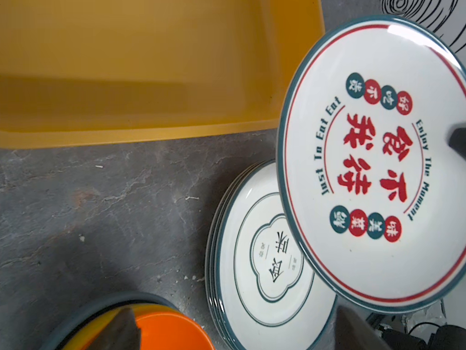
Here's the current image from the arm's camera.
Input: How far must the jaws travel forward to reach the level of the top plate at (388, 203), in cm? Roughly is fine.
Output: The top plate at (388, 203): 13 cm.
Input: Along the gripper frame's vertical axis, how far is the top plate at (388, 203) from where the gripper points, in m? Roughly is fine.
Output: Move the gripper 0.05 m down.
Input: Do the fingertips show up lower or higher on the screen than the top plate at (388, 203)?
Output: The fingertips are lower in the image.
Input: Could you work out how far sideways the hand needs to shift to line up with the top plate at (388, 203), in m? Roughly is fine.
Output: From here, 0.12 m right.
